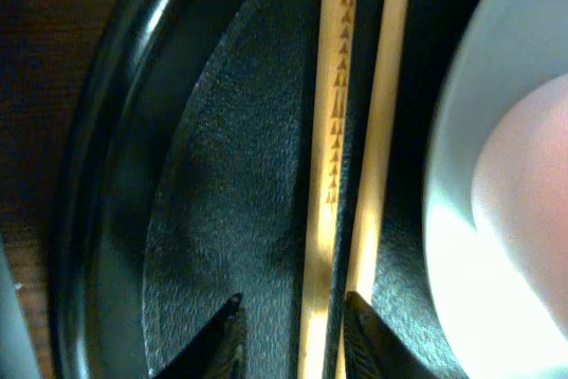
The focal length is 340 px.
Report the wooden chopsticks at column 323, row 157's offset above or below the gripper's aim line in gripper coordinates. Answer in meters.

Shift 0.039 m up.

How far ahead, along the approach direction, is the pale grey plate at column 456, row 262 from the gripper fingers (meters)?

About 0.007 m, forward only.

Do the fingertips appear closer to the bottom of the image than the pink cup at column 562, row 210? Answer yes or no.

Yes.

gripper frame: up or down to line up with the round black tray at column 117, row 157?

Move the gripper up.

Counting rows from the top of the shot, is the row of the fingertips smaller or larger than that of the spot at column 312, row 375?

The row number is smaller for the fingertips.

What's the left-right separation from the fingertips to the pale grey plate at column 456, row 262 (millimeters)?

Close to 46 mm to the right.

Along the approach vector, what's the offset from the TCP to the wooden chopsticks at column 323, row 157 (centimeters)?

Approx. 1.7 cm.

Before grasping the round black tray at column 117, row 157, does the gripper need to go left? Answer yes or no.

Yes.

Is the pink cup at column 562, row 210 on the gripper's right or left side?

My answer: right.

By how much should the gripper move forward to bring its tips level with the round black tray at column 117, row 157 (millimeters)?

Approx. 7 mm.

